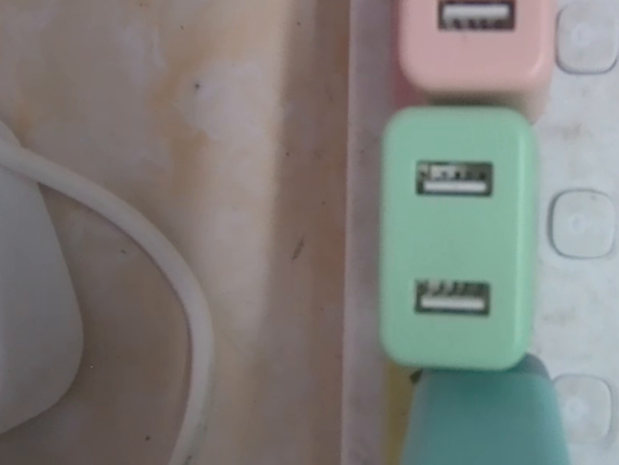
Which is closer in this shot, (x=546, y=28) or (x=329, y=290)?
(x=546, y=28)

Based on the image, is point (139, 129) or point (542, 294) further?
point (139, 129)

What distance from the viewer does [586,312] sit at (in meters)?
0.12

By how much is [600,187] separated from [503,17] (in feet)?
0.18

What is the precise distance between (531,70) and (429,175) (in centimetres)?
2.3

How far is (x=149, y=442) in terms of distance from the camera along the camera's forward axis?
200 millimetres

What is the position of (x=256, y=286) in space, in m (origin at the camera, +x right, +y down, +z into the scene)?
(-0.014, 0.015, 0.183)

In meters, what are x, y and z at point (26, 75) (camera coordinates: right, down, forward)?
(-0.086, -0.049, 0.211)

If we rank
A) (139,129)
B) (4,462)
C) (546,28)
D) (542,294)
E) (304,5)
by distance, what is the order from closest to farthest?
(546,28), (542,294), (304,5), (139,129), (4,462)

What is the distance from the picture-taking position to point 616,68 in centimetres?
11.1

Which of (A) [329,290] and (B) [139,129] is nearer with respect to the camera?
(A) [329,290]

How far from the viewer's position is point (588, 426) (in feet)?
0.39

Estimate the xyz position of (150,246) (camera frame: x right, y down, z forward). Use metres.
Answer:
(-0.045, 0.004, 0.190)

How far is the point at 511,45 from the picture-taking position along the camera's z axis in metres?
0.08

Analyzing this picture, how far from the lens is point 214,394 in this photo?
190mm

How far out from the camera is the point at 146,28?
0.19 m

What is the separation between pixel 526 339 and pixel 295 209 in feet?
0.34

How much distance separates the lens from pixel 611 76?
4.41 inches

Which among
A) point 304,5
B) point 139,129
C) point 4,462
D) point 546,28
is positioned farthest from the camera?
point 4,462

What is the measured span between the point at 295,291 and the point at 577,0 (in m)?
0.11

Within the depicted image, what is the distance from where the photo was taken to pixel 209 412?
19.1 centimetres

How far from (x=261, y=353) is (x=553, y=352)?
3.71 inches
